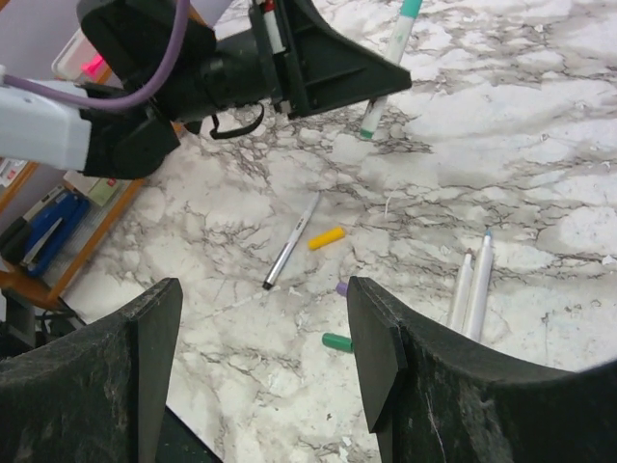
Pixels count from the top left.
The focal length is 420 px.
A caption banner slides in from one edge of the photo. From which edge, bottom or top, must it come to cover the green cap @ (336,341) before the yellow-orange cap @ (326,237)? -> bottom
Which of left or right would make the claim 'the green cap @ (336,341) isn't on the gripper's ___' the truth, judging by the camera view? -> left
